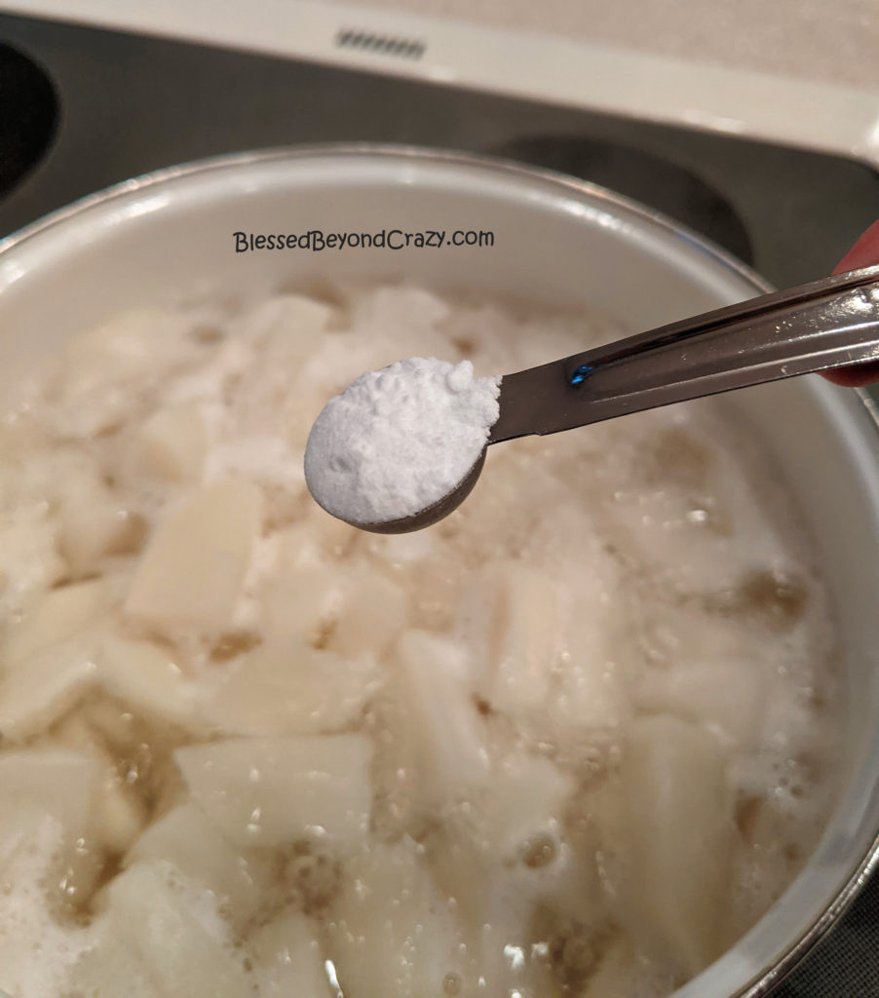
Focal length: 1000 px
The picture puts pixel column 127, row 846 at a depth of 14.5 cm.
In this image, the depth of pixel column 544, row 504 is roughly 17.7 cm.
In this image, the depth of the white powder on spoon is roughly 13.1 cm.
